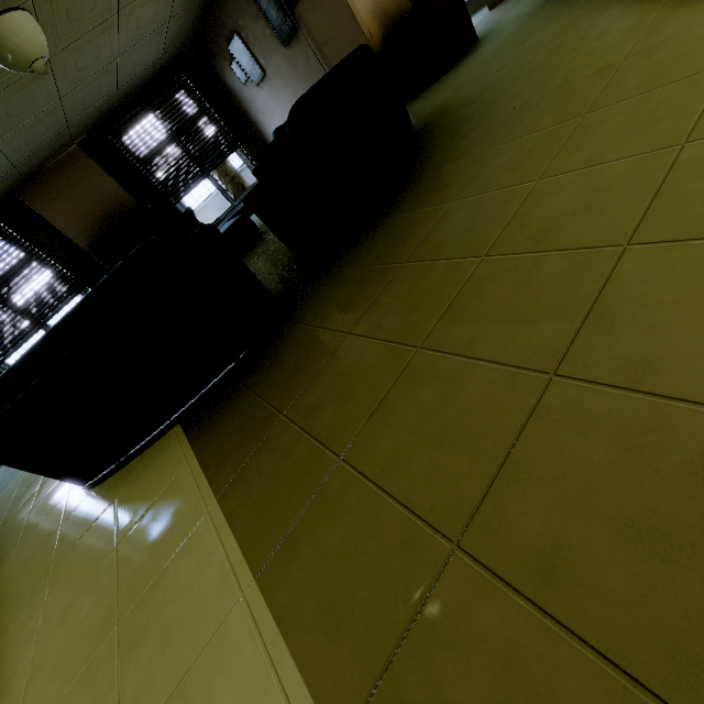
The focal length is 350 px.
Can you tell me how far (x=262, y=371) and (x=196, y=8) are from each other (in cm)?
680

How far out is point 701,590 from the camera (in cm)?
55

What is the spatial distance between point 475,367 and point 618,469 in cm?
46

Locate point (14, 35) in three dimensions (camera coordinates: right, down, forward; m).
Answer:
(-2.44, -2.29, 2.55)

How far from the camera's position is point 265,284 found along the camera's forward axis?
3.33 m

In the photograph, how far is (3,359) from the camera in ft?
20.1

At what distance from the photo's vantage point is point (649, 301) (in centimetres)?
90

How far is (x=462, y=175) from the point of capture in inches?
85.1

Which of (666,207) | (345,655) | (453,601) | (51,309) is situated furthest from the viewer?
(51,309)

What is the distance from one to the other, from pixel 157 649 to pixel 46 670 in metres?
0.77

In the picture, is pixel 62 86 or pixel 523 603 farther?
pixel 62 86

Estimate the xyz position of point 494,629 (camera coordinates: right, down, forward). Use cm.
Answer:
(27, 53, 67)

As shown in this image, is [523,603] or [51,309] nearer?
[523,603]

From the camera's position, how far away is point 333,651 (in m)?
0.82

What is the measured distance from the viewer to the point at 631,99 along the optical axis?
1563mm

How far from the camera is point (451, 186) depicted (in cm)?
215

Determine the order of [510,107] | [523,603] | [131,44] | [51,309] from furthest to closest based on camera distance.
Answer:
[51,309]
[131,44]
[510,107]
[523,603]

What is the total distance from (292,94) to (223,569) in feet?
24.5

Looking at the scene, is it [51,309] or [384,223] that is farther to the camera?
[51,309]

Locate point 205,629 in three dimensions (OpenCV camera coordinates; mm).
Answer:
(-455, 860, 1090)

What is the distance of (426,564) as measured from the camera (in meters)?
0.82

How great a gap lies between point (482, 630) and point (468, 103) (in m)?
3.75

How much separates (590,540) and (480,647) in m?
0.29
